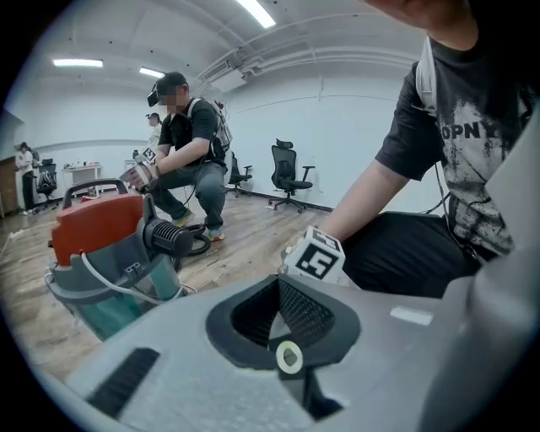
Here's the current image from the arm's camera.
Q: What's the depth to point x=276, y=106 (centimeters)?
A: 235.5 centimeters
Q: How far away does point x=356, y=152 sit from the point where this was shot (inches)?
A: 71.2 inches
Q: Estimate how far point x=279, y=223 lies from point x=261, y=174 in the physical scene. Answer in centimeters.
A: 180.3 centimeters
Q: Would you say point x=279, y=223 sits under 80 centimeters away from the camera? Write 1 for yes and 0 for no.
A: 0
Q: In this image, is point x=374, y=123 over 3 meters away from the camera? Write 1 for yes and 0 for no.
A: 0
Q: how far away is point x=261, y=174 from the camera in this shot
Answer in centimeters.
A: 287.2 centimeters
